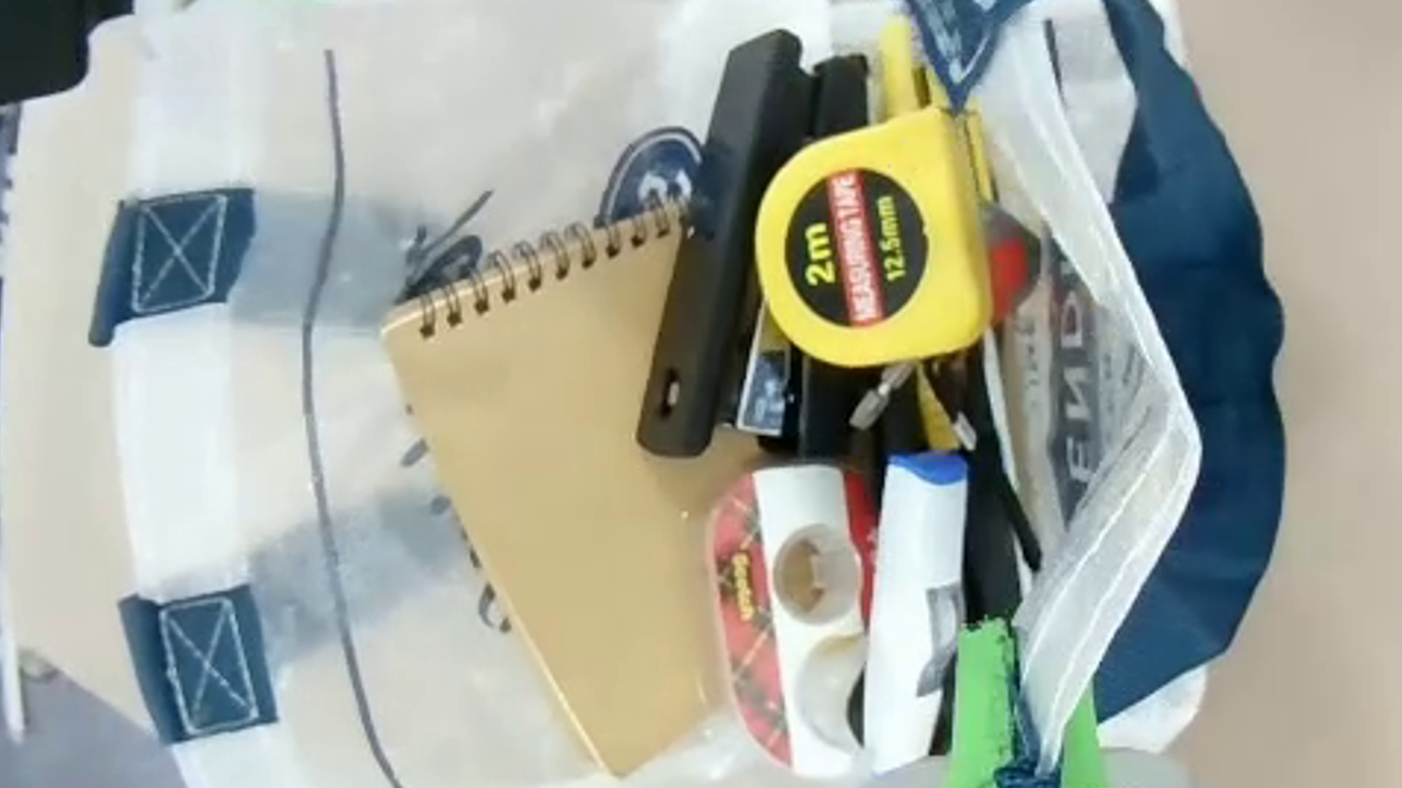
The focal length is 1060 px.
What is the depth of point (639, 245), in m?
0.30
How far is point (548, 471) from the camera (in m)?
0.28
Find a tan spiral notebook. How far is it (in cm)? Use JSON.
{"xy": [524, 360], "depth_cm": 28.0}
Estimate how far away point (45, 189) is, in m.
0.44
